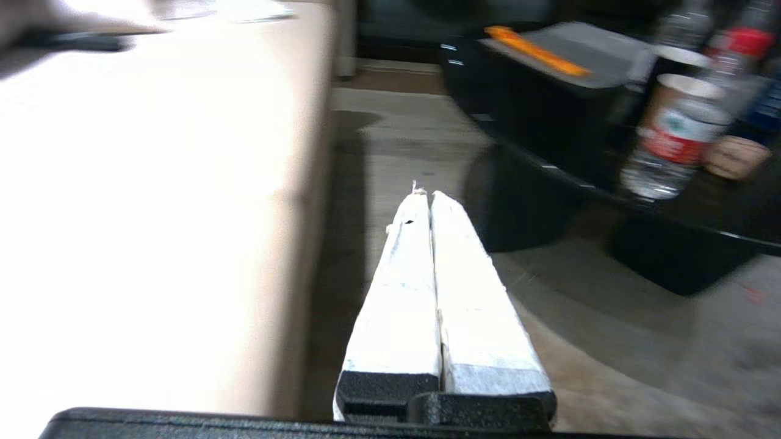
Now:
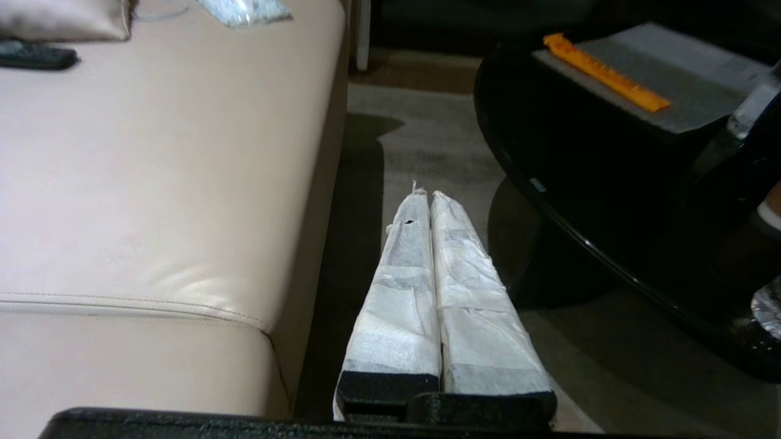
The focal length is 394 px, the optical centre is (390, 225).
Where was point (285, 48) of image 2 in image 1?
[288, 37]
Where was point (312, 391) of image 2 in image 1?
[319, 316]
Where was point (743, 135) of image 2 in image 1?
[639, 90]
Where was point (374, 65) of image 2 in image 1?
[356, 72]
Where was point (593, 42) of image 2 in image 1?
[531, 33]
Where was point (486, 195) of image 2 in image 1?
[460, 170]
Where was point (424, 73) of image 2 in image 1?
[399, 78]
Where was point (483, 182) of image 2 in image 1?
[457, 160]
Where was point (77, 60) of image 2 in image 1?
[127, 46]
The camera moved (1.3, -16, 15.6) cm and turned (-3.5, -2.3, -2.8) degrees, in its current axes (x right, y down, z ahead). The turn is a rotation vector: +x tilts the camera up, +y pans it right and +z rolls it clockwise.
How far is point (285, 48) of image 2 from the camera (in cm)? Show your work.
Match in image 1: (288, 37)
Lens distortion: small
With the camera's turn undone = (288, 37) rotated by (3.5, 2.3, 2.8) degrees = (312, 4)
Parallax in y = 4 - 48 = -44 px
Pixels from centre = 4 - 225 = -221 px
Depth = (focal length * move down - pixels from centre * move ahead) / parallax = (394 * (-16) - (-221) * 15.6) / (-44) = (-6304 - (-3447.6)) / (-44) = -2856.4 / (-44) = 64.9 cm
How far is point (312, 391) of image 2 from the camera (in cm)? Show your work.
Match in image 1: (319, 316)
Lens distortion: small
With the camera's turn undone = (319, 316) rotated by (3.5, 2.3, 2.8) degrees = (332, 287)
Parallax in y = 287 - 391 = -104 px
Pixels from centre = 287 - 225 = 62 px
Depth = (focal length * move down - pixels from centre * move ahead) / parallax = (394 * (-16) - 62 * 15.6) / (-104) = (-6304 - 967.2) / (-104) = -7271.2 / (-104) = 69.9 cm
